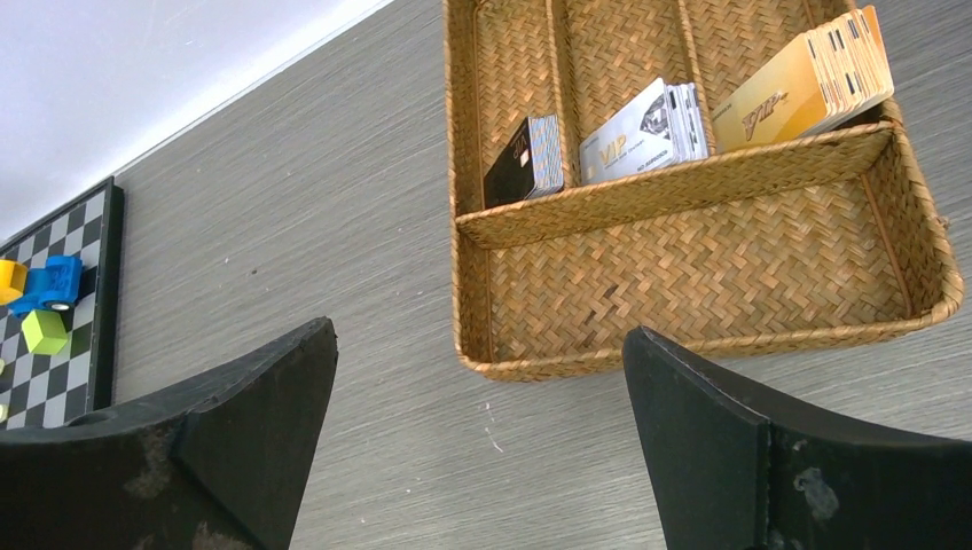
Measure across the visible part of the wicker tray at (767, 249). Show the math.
Actual size ≈ 25.9 cm
Edge pixels: (450, 191), (921, 174)
Size in pixels = √((921 - 450)² + (191 - 174)²) = 471 px
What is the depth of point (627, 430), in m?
0.312
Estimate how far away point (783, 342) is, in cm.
24.1
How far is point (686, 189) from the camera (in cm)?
30.3
